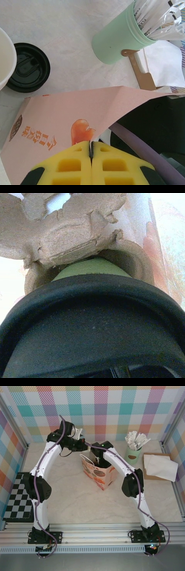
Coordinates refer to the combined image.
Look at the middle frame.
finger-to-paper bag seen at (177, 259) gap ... 5.2 inches.
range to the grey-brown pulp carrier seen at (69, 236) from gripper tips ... 2.8 inches.
